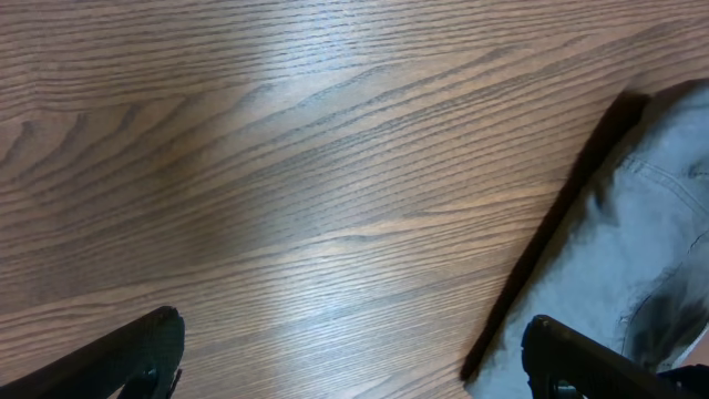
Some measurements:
[request] what sideways move puts the gripper in line with the grey cloth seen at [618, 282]? Measure in centimetres. Use signs: + is right.
[reply] 24.7
[request] What's the approach-axis offset to the grey cloth from the fingertips? Measure in centimetres.
[reply] 19.7
